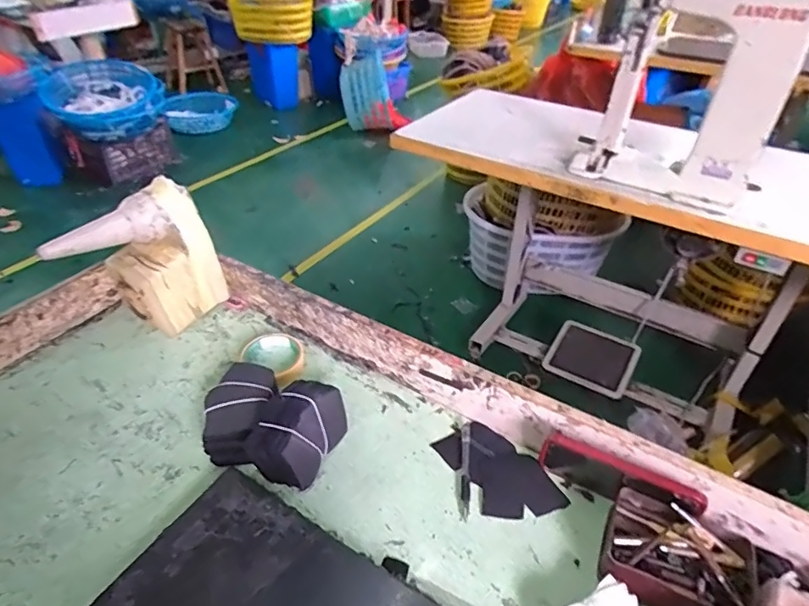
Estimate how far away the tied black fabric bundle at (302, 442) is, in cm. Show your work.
Edges: (332, 385), (268, 481)
Physical size ≈ 13.4 cm
Size in the image = √((332 - 268)² + (481 - 385)²) = 115 px
Focal length ≈ 520 px
Depth = focal length · physical size / size in the image = 520 · 13.4 / 115 = 60.6 cm
